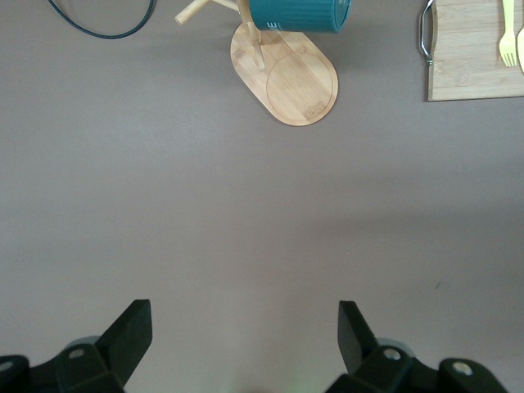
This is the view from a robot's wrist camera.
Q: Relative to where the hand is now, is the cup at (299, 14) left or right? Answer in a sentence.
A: In the photo, the cup at (299, 14) is found to the right of the gripper.
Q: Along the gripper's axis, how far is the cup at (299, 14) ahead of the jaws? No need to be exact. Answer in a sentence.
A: The approach-axis offset between the TCP and the cup at (299, 14) is 20 cm.
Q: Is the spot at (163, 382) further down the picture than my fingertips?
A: Yes.
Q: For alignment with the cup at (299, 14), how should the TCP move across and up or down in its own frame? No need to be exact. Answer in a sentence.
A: The in-plane displacement from the gripper axis to the cup at (299, 14) amounts to 5 cm right and 25 cm up.
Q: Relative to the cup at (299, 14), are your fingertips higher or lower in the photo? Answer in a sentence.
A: The fingertips are lower in the photo.
